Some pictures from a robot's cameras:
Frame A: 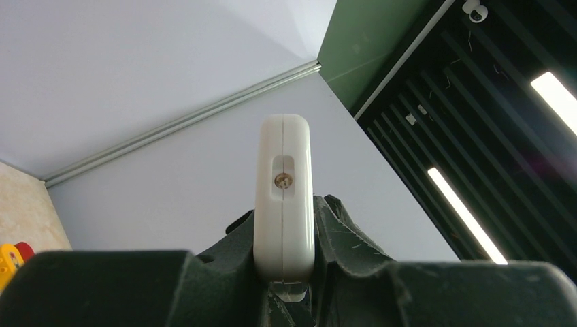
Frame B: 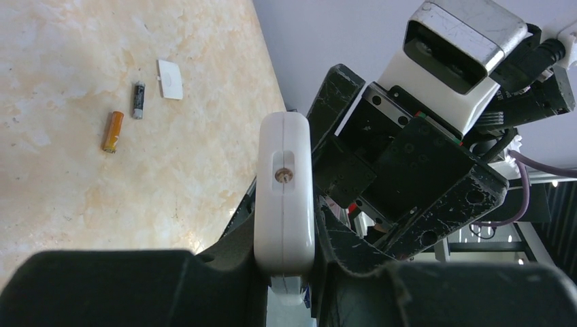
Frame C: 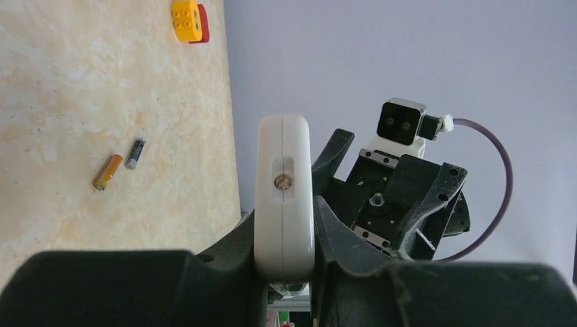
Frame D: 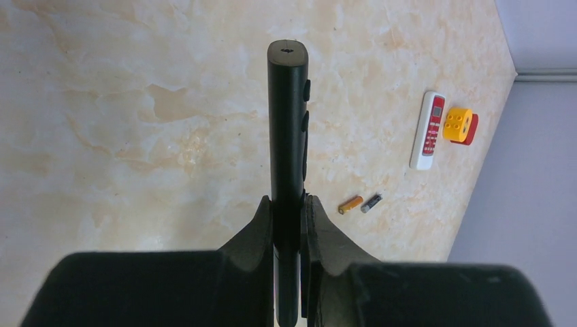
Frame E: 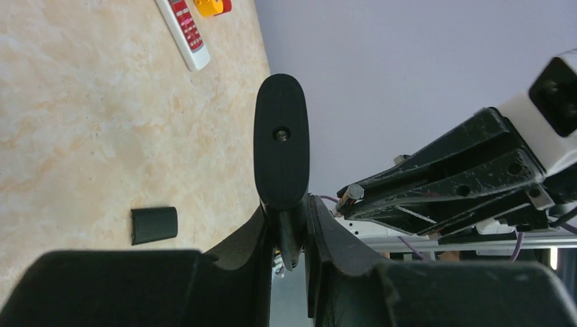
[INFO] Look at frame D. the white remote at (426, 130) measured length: 13.4 cm
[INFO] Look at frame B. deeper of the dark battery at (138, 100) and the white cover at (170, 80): the white cover
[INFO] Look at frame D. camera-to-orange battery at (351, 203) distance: 41.5 cm
